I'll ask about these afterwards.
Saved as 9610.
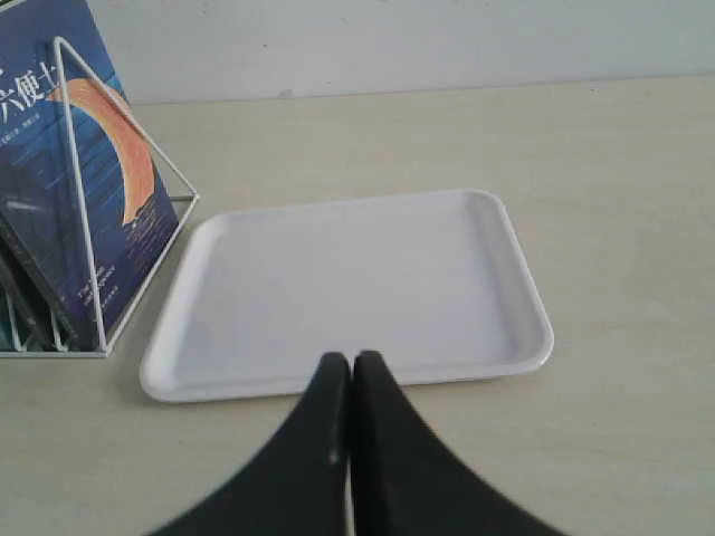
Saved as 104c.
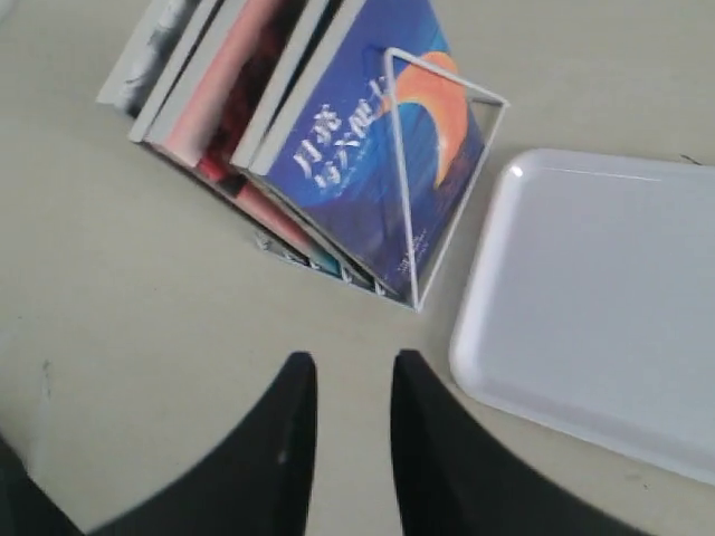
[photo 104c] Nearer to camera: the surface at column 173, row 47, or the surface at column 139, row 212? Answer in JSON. {"value": "surface at column 173, row 47"}
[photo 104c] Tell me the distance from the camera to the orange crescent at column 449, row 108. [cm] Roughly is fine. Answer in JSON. {"value_cm": 38}
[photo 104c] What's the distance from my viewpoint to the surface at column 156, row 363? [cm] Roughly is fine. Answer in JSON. {"value_cm": 50}
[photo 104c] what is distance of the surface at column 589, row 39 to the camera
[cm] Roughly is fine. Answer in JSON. {"value_cm": 47}
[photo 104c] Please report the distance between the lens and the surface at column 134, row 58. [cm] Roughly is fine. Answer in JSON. {"value_cm": 30}
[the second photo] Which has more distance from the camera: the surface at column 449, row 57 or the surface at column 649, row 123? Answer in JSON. {"value": "surface at column 649, row 123"}
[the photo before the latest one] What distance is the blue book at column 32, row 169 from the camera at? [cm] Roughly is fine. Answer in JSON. {"value_cm": 34}
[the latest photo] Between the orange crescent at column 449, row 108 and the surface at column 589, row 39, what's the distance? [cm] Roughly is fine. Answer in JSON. {"value_cm": 18}
